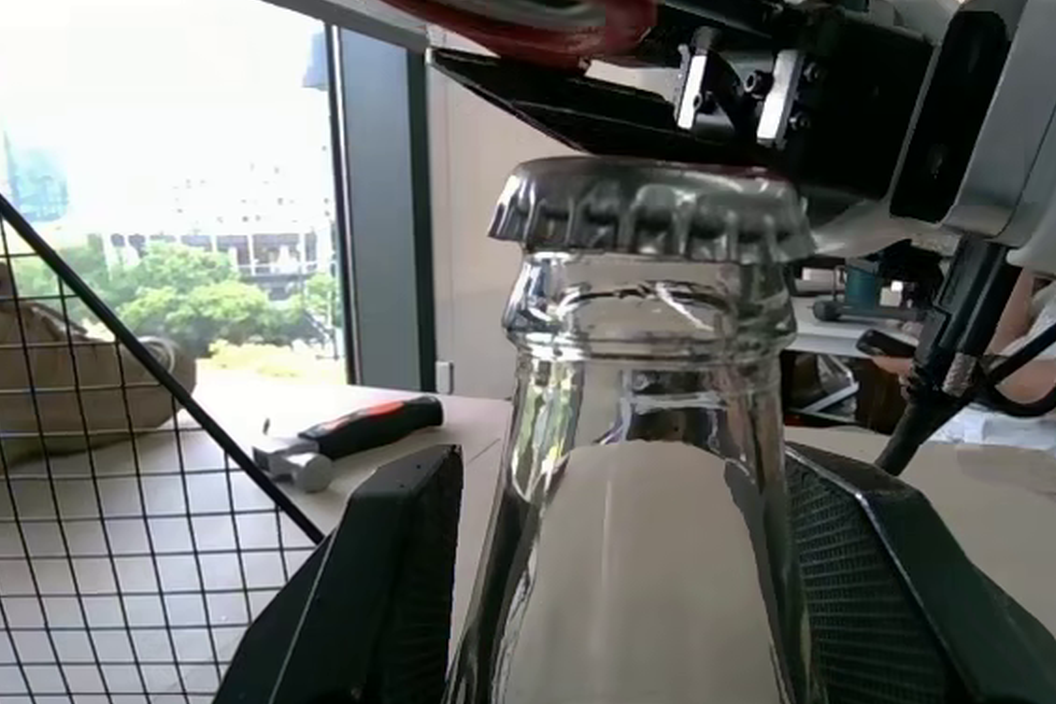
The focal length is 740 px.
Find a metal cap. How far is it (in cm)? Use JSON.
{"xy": [569, 204], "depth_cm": 7.8}
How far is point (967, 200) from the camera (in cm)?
11.2
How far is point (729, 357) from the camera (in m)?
0.079
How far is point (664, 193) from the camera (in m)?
0.075
